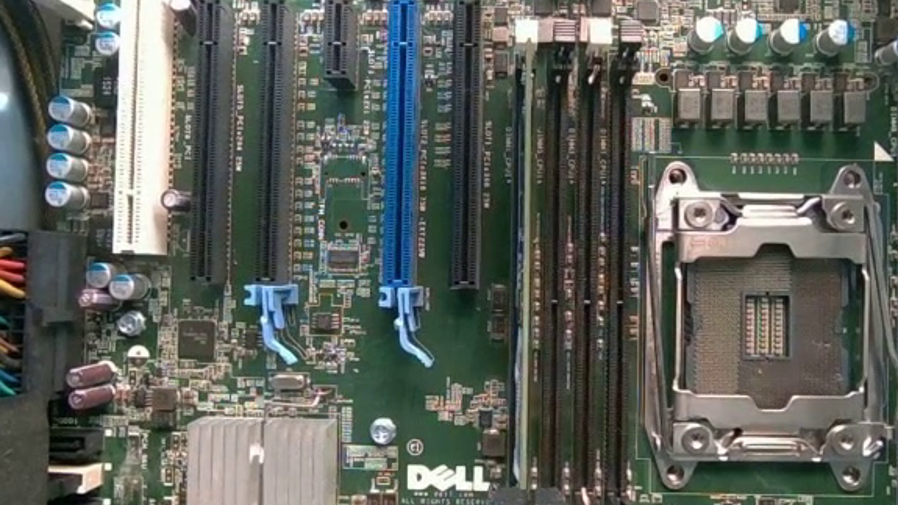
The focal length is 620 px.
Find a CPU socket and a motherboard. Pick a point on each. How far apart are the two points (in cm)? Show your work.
CPU socket: pixel (766, 355), depth ≈ 19.5 cm
Motherboard: pixel (470, 196), depth ≈ 19.3 cm
Gap across the image ≈ 10.6 cm
Depth gap = 19.5 − 19.3 = 0.2 cm
Total distance = √(gap across the image² + depth gap²) = √(10.6² + 0.2²) = 10.6 cm
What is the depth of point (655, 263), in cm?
19.6
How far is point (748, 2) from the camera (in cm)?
20.0
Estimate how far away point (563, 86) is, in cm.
19.6
